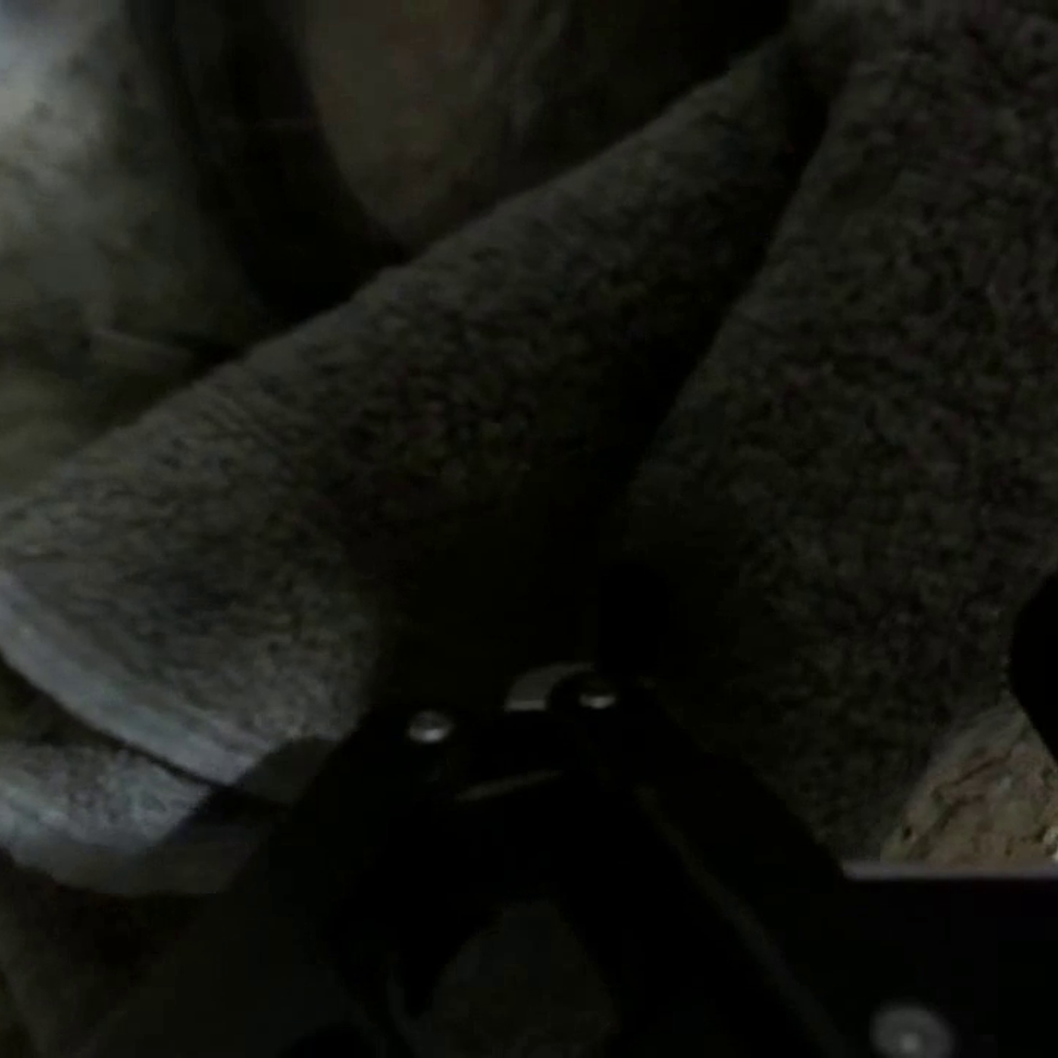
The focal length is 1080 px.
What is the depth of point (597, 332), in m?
0.15
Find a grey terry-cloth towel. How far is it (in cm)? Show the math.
Pixel: (785, 369)
Edge pixels: (526, 195), (903, 799)
Span in the image = sqrt((903 - 526)^2 + (799 - 195)^2) = 712 px
True span ≈ 10.1 cm
Distance = focal length * true span / span in the image = 1080 * 10.1 / 712 = 15.3 cm
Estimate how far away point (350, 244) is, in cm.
16.6
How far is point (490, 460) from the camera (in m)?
0.14
